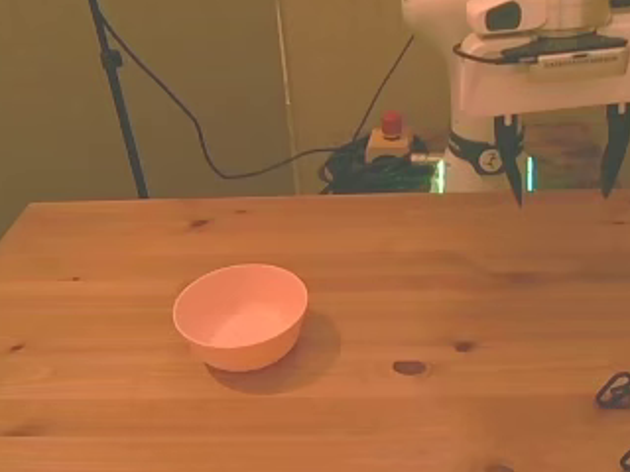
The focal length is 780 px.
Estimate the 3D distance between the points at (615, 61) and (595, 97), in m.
0.035
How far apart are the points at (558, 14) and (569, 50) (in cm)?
3.8
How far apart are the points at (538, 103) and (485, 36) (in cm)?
8.5
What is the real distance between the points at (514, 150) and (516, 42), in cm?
10.9
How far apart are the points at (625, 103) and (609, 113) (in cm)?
1.6
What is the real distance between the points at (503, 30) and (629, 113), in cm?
15.3
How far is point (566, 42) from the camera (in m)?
0.686
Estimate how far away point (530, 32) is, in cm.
67.7
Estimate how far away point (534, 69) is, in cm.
71.2
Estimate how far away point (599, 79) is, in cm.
71.3
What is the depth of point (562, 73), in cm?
71.1
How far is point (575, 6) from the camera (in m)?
0.658
